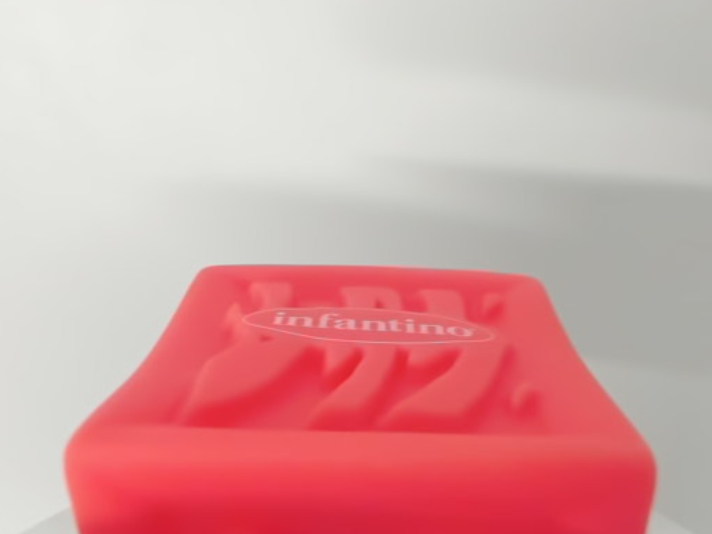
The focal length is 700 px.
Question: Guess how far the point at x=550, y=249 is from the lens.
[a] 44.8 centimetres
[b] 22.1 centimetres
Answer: b

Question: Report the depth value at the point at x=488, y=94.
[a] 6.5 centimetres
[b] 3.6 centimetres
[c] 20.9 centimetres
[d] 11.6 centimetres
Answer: c

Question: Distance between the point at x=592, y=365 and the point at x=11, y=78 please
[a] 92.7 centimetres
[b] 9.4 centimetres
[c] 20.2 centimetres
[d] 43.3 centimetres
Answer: c

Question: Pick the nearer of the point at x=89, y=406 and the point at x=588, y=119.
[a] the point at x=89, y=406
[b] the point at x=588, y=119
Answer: b

